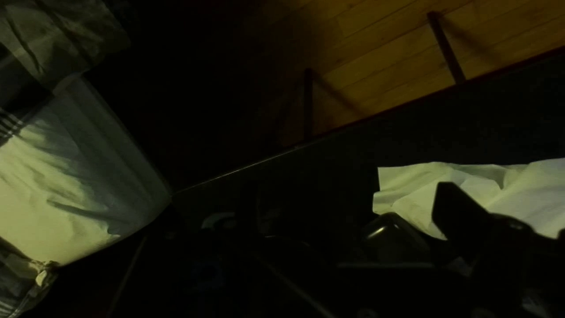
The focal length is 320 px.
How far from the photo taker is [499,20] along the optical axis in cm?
88.9

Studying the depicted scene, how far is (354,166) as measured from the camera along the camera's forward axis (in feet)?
1.168

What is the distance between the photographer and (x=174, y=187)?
70.6 centimetres

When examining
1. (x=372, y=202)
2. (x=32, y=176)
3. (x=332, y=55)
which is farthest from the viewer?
(x=332, y=55)

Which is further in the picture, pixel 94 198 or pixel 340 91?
pixel 340 91

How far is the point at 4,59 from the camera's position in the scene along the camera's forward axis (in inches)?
19.01

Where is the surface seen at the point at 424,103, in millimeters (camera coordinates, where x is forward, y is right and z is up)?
(309, 133, 55)

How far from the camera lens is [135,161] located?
625 mm

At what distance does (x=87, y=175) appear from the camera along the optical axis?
0.538m

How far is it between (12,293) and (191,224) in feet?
1.549

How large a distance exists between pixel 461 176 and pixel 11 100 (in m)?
0.608

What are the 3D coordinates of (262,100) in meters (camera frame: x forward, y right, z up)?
(1.125, -0.077, 0.209)

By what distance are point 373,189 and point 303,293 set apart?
11.85 inches

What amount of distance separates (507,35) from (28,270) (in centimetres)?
129.4

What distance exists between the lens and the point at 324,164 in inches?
14.27

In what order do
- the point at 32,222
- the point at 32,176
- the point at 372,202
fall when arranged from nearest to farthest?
the point at 372,202, the point at 32,176, the point at 32,222

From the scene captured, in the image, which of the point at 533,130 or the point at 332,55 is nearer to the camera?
the point at 533,130

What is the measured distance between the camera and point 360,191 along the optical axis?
0.370 metres

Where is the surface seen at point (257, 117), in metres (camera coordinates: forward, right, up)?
(1.163, -0.100, 0.155)

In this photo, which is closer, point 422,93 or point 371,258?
point 371,258

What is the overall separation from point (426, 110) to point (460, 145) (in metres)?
0.052

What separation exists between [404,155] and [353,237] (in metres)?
0.129

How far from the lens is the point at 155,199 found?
666 millimetres
